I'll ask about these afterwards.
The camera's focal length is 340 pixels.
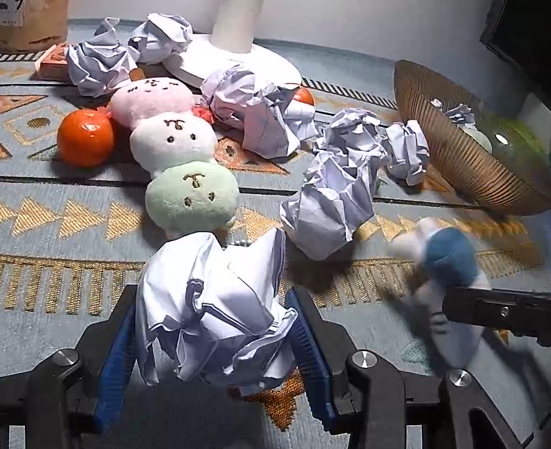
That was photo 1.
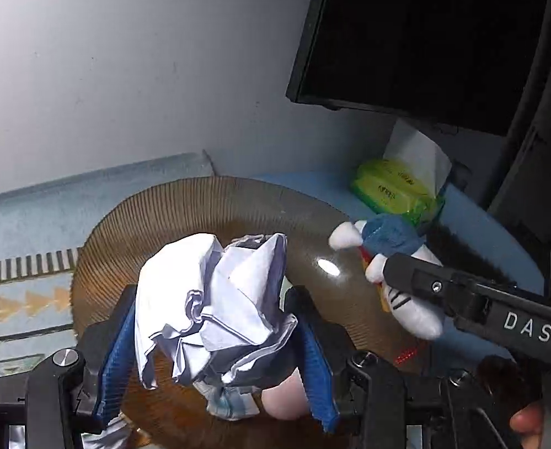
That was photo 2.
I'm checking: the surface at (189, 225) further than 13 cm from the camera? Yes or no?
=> yes
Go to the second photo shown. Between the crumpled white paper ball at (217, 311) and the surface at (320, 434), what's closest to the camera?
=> crumpled white paper ball at (217, 311)
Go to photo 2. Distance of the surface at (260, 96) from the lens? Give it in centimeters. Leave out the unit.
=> 40.8
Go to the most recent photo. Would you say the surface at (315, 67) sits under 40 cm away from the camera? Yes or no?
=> yes
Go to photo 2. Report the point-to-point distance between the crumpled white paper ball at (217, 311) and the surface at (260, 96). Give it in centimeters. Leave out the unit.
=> 36.9
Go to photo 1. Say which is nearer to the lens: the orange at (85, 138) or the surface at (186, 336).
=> surface at (186, 336)
